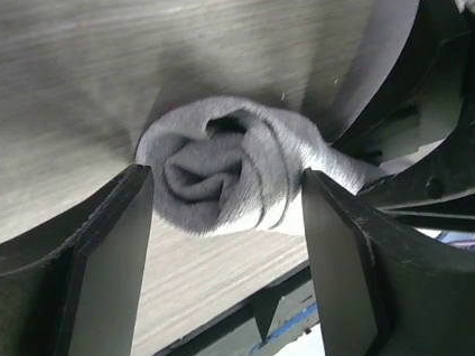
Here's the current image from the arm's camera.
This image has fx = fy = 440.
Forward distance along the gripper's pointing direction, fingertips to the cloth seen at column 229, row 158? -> 0.015m
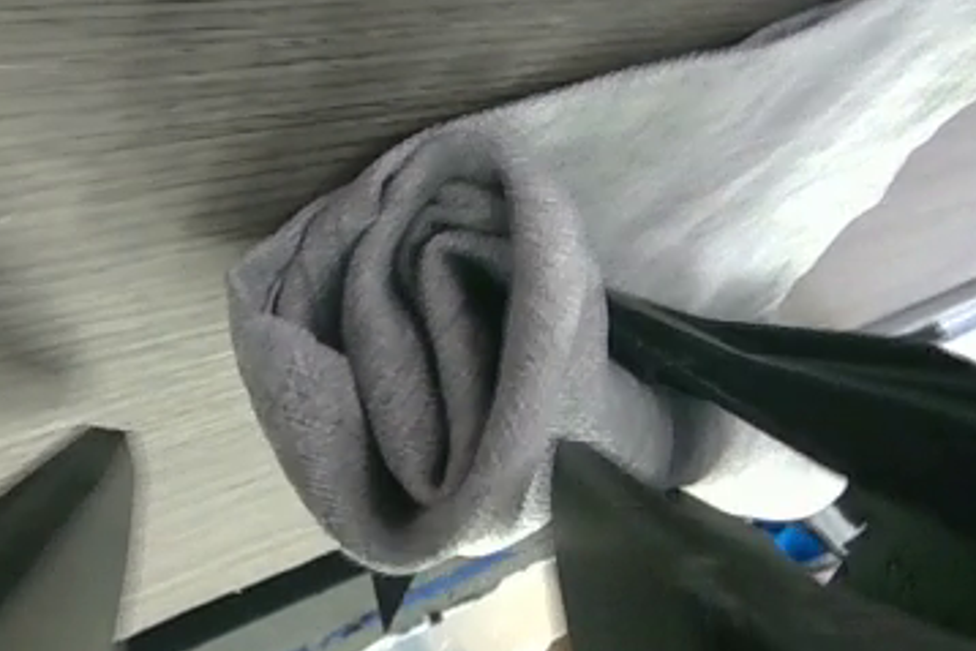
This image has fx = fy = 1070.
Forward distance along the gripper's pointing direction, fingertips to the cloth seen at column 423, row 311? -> 0.010m
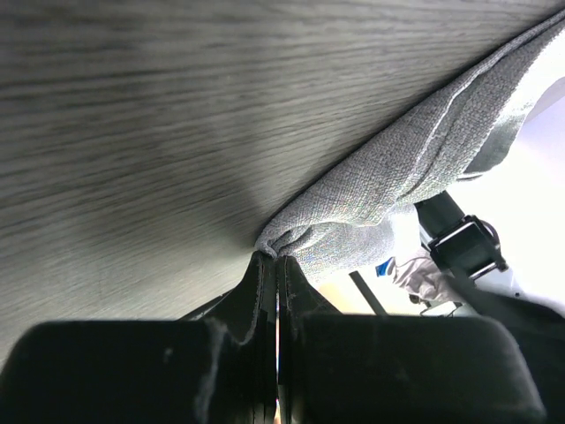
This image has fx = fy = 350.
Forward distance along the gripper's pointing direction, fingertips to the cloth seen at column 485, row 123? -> 0.014m
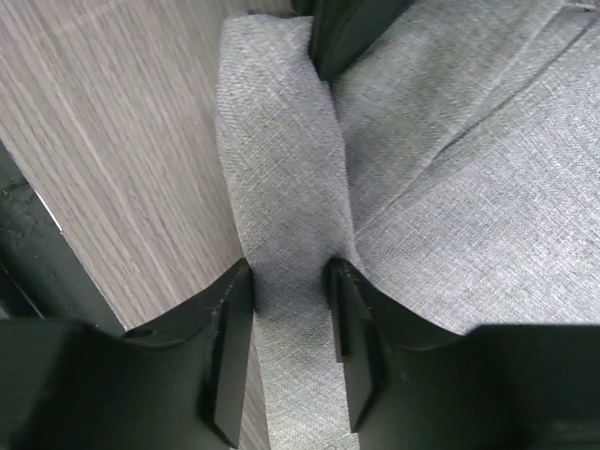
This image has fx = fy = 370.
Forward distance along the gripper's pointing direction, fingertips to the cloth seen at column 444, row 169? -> 0.028m
